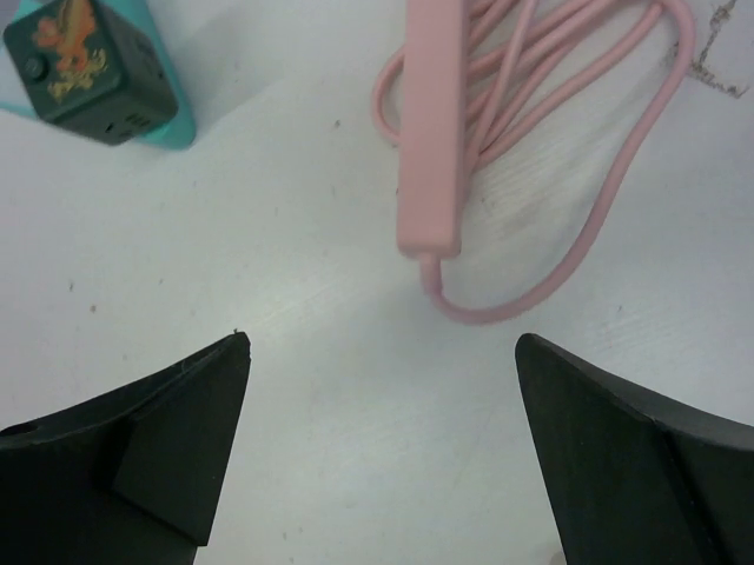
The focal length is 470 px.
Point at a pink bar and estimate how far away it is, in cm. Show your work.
Position in the image: (432, 130)
Endpoints: (401, 128), (465, 129)
Apparent size = √((465 − 401)² + (129 − 128)²) = 64 px
True size ≈ 2.8 cm
Depth = focal length × true size / apparent size = 470 × 2.8 / 64 = 20.6 cm
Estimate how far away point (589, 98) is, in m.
0.254
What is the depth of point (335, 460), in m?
0.325
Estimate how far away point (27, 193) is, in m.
0.362
